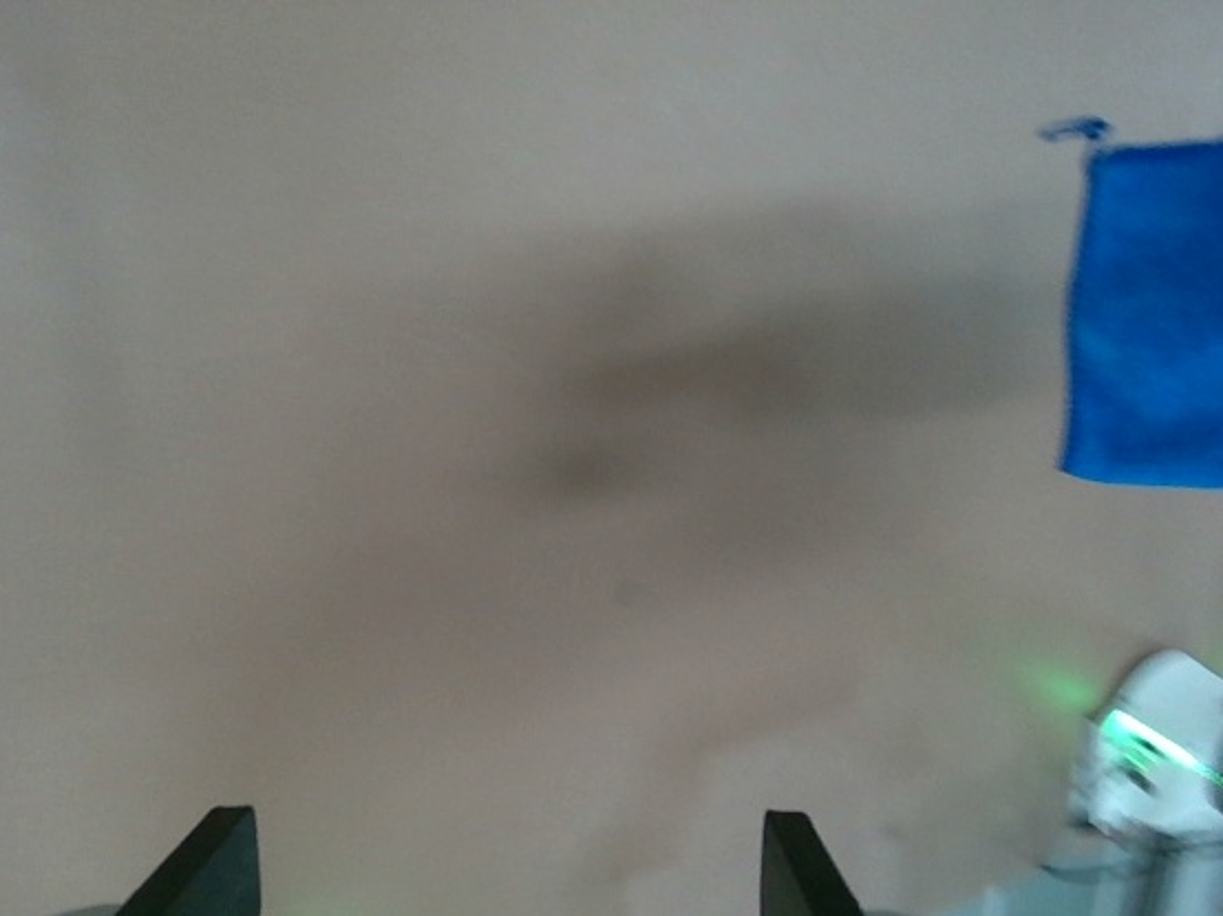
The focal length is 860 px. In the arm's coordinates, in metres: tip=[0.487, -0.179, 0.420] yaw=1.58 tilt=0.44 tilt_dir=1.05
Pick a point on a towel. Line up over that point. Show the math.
Towel: at (1166, 288)
Spot straight below the gripper: (290, 454)
Gap right in the picture ≈ 0.349 m
Gap up in the picture ≈ 0.098 m
Picture right, in the arm's axes = (cos(yaw), sin(yaw)) = (cos(1.58), sin(1.58)) = (-0.009, 1.000)
Picture up, in the arm's axes = (-sin(yaw), cos(yaw)) = (-1.000, -0.009)
Move = gap right * picture right + gap up * picture up = 0.349 * (-0.009, 1.000) + 0.098 * (-1.000, -0.009) = (-0.101, 0.348) m
New position = tip + move = (0.487, -0.179) + (-0.101, 0.348) = (0.386, 0.169) m
Length of the move = sqrt((-0.101)^2 + 0.348^2) = 0.362 m
Already lined up (within 0.02 m)? 0.362 >= 0.02, so no
